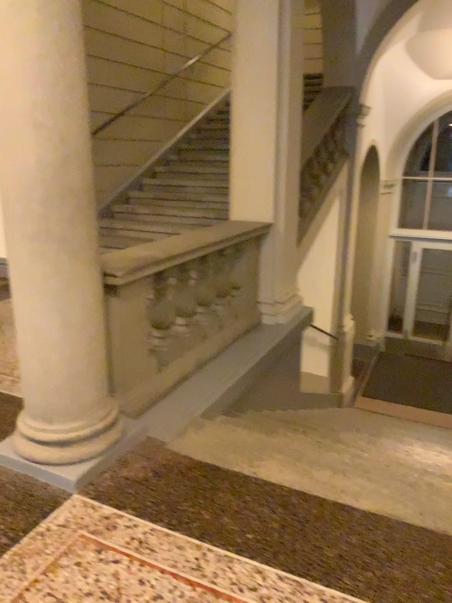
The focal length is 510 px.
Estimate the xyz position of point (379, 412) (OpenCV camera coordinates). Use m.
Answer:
(1.45, 1.10, 4.75)

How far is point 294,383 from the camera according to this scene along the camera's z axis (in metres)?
4.74

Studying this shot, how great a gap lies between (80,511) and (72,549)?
0.21 metres

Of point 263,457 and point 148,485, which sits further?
point 263,457

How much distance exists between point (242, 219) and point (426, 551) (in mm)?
2965

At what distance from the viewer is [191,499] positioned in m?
2.16

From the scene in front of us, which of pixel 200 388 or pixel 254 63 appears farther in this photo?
pixel 254 63

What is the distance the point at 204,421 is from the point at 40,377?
38.4 inches

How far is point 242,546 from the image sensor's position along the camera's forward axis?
1909 mm

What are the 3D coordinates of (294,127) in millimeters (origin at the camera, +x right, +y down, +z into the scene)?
(568, -1375, 4145)

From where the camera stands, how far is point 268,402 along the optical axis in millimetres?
4441

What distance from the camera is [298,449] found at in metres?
2.56

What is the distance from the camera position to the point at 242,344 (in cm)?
397

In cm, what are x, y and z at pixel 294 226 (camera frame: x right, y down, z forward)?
(61, -61, 448)

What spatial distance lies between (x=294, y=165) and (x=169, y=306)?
1.79 m

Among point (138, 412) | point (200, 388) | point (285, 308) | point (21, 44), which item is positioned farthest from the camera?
point (285, 308)

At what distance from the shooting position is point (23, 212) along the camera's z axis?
80.7 inches

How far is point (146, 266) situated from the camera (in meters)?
2.85

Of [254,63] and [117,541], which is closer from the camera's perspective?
[117,541]

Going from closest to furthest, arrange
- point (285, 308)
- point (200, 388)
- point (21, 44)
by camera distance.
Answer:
1. point (21, 44)
2. point (200, 388)
3. point (285, 308)

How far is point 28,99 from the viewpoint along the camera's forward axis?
1.95 meters

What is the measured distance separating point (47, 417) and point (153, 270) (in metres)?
1.00

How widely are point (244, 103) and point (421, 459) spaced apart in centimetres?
291
